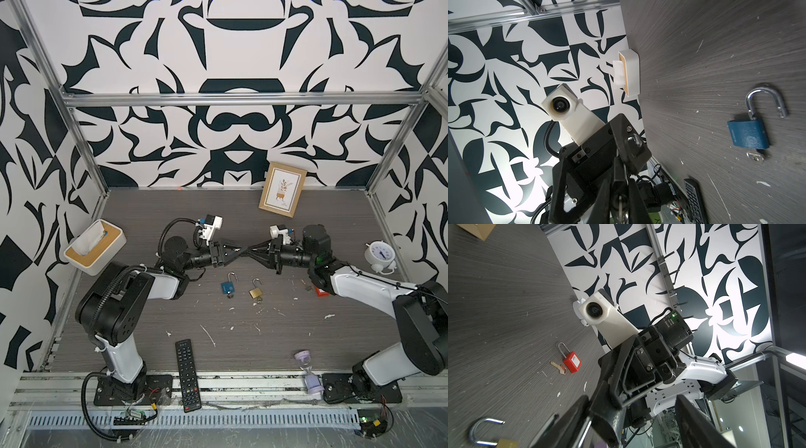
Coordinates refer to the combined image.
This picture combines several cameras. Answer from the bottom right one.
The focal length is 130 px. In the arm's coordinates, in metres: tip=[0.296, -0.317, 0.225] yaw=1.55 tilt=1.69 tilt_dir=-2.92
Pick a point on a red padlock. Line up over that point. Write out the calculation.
Red padlock: at (572, 362)
Where the gripper would land: (621, 407)
Gap right in the picture ≈ 0.002 m
Gap up in the picture ≈ 0.248 m
Picture right, in the arm's axes = (cos(yaw), sin(yaw)) = (cos(1.55), sin(1.55)) = (0.021, 1.000)
Picture up, in the arm's axes = (-sin(yaw), cos(yaw)) = (-1.000, 0.021)
Move = gap right × picture right + gap up × picture up = 0.002 × (0.021, 1.000) + 0.248 × (-1.000, 0.021) = (-0.248, 0.007) m
New position = tip + move = (0.296, -0.317) + (-0.248, 0.007) = (0.048, -0.310) m
Distance to move = √((-0.248)² + 0.007²) = 0.248 m
Lined up to begin with (within 0.02 m)? 0.248 ≥ 0.02, so no
